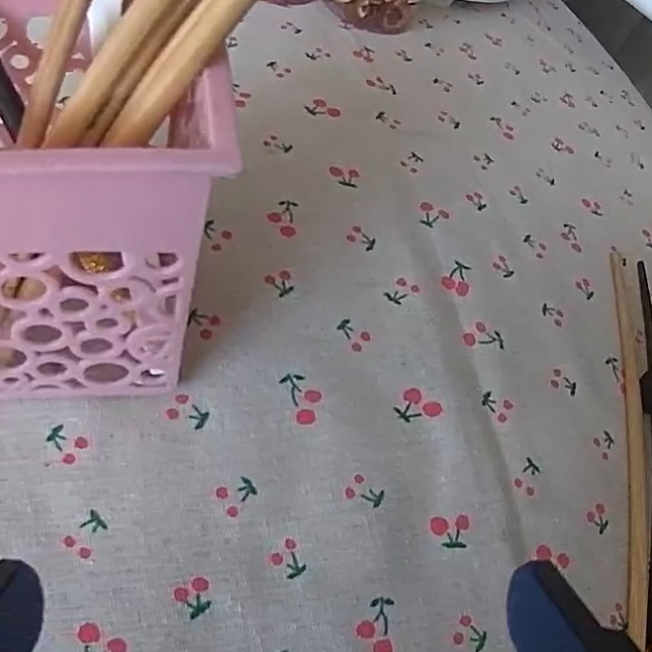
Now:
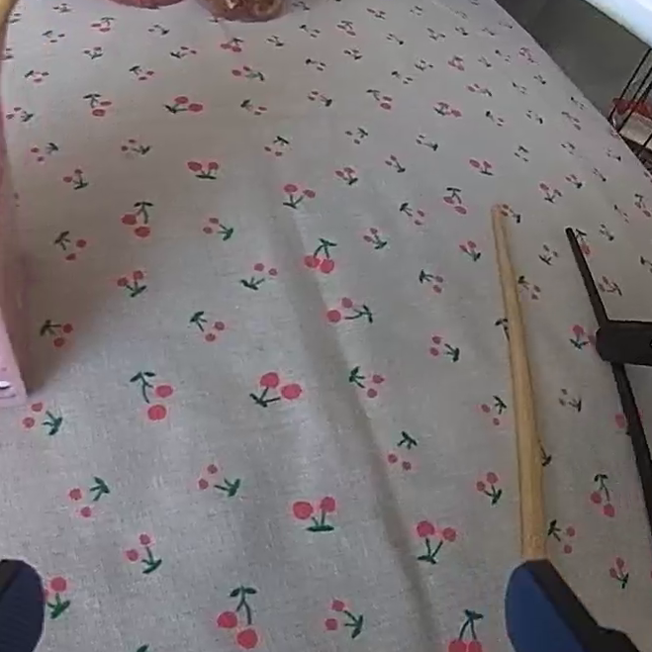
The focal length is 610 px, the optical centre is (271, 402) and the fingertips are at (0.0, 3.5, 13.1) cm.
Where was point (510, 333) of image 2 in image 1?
[621, 372]
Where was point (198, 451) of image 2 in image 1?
[344, 460]
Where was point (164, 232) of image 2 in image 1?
[309, 235]
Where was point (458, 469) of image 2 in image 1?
[573, 499]
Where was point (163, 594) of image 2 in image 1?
[305, 600]
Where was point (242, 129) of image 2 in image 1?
[379, 140]
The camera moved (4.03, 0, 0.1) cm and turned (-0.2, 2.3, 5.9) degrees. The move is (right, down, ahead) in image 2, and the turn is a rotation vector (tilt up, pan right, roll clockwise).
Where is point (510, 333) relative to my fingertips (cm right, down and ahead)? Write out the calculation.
In image 1: (621, 372)
Lens distortion: too large to triangulate
Estimated depth ≈ 24.1 cm
Right of the camera ≈ 10.0 cm
Down from the camera ≈ -2.9 cm
Offset = (right, down, depth) - fingertips = (10.0, -2.9, 24.1) - (0.0, 3.5, 13.1) = (10.0, -6.4, 11.0) cm
Between the fingers? no
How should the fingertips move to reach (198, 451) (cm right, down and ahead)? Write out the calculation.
In image 1: (344, 460)
Lens distortion: small
With the camera's turn undone = (344, 460) rotated by (0.2, -2.3, -5.9) degrees = (325, 451)
Shift in x = 325 - 198 = 127 px
Pixels from centre = 325 - 271 = 54 px
Depth = (focal length * move right - pixels from centre * move ahead) / shift = (610 * 4.03 - 54 * 0.1) / 127 = (2458.3 - 5.4) / 127 = 2452.9 / 127 = 19.3 cm
Right of the camera = (x - centre x) * depth / focal length = (198 - 271) * 19.3 / 610 = -2.3 cm
Down from the camera = (y - centre y) * depth / focal length = (451 - 402) * 19.3 / 610 = 1.6 cm
Offset = (right, down, depth) - fingertips = (-2.3, 1.6, 19.3) - (0.0, 3.5, 13.1) = (-2.3, -1.9, 6.2) cm
Between the fingers? no
